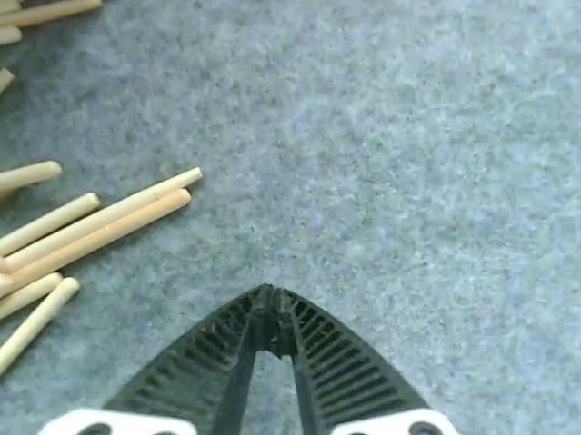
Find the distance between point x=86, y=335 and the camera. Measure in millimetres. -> 138
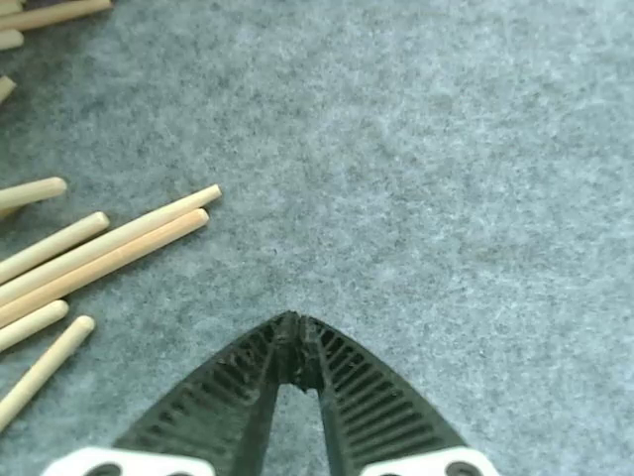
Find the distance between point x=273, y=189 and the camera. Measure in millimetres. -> 145
